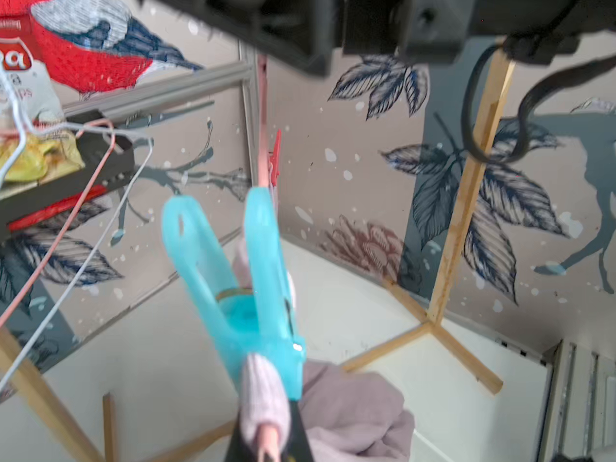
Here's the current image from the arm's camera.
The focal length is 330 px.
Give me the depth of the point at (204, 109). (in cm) Around 76 centimeters
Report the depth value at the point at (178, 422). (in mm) Around 524 millimeters
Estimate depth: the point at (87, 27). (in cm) Around 49 centimeters
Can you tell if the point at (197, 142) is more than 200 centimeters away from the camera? No
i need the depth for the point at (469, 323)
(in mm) Around 778 millimeters
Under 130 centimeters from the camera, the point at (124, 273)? Yes
